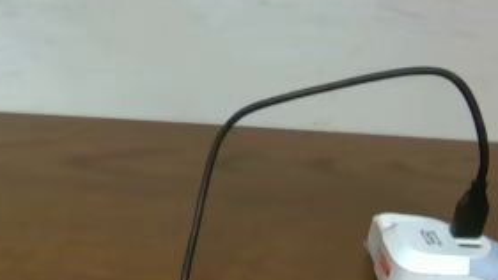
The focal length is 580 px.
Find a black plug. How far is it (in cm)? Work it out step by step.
Location: (468, 220)
Endpoints: (464, 238), (478, 181)
Size in pixels = sqrt((478 - 464)^2 + (238 - 181)^2) = 59 px
Actual size: about 3.6 cm
Depth = focal length * actual size / size in pixels = 580 * 3.6 / 59 = 35.4 cm
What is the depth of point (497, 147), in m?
0.59
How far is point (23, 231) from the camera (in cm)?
43.2
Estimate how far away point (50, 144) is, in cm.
55.8
